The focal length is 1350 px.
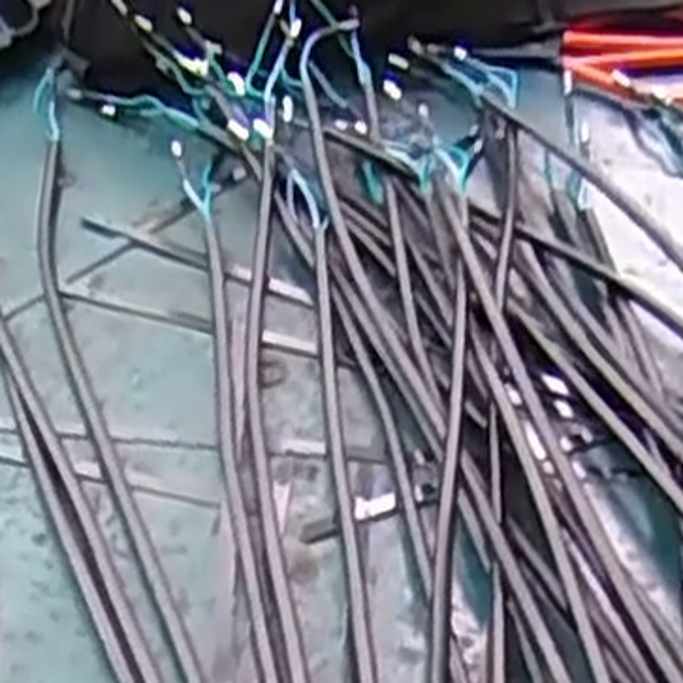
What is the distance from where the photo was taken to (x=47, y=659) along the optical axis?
0.33 m

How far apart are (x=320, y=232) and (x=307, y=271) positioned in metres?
0.01

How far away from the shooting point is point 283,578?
0.34 metres

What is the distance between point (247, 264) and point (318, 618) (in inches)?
5.63

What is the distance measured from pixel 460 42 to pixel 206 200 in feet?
0.39

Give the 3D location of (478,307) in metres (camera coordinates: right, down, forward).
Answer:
(0.039, -0.010, 0.382)

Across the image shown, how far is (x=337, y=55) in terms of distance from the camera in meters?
0.50

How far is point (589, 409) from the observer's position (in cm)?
38.4

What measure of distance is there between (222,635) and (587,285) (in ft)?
0.55

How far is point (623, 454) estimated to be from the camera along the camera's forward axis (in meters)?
0.37

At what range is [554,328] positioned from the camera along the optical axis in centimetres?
41.0

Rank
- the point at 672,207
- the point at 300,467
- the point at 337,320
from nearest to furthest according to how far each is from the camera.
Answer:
the point at 300,467 < the point at 337,320 < the point at 672,207

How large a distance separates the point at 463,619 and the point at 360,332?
0.11m

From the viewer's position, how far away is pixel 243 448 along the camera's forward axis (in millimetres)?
380

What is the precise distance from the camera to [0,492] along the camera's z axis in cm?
36.8

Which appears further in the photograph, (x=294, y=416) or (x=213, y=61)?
(x=213, y=61)

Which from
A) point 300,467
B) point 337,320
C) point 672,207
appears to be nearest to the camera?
point 300,467

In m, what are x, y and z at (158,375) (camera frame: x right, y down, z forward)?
(-0.054, 0.010, 0.403)

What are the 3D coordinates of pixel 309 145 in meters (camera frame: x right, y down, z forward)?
(-0.011, -0.068, 0.470)

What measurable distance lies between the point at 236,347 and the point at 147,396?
32 mm

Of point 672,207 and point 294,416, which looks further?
point 672,207

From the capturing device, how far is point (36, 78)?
0.53 metres
